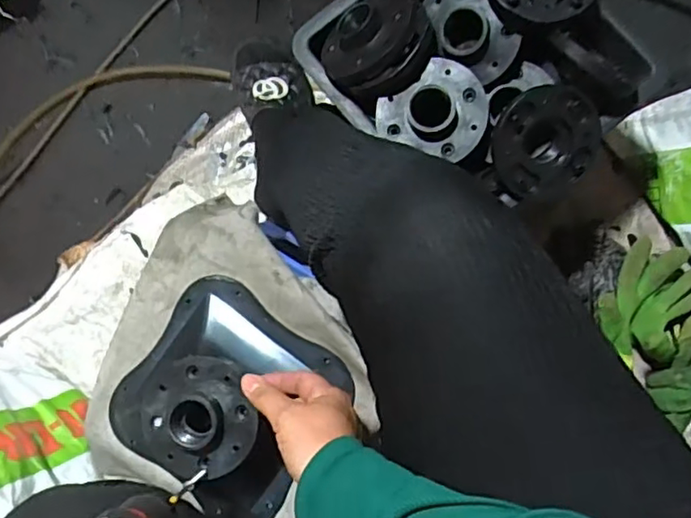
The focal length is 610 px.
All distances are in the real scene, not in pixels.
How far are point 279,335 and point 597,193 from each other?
46.1cm

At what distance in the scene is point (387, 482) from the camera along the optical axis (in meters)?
0.37

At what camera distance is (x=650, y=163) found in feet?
2.35

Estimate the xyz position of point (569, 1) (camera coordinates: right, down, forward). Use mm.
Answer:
(191, -220, 512)

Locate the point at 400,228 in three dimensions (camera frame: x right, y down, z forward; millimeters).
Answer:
(33, -18, 360)

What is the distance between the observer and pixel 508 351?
337 mm

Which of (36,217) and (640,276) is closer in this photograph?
(640,276)

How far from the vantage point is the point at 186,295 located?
0.57 m

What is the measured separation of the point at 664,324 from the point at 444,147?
1.194 ft

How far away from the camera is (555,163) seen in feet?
1.75

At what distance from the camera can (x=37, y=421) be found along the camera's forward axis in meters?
0.72

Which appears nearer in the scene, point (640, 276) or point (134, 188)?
point (640, 276)

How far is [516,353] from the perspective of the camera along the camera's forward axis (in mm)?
336

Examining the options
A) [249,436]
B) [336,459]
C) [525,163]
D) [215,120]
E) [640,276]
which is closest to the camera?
[336,459]

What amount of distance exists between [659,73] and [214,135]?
1.935ft

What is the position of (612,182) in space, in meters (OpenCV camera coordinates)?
(0.335, -0.096, 0.750)

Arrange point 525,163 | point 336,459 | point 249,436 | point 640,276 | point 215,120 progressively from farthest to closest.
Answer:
point 215,120
point 640,276
point 525,163
point 249,436
point 336,459

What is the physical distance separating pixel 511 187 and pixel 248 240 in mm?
242

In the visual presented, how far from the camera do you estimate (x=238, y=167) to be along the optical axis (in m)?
0.84

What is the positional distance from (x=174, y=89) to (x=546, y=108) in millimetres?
548

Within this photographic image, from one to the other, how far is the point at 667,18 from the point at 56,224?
86.1cm

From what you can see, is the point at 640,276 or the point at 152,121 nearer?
the point at 640,276

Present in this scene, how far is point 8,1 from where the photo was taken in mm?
856
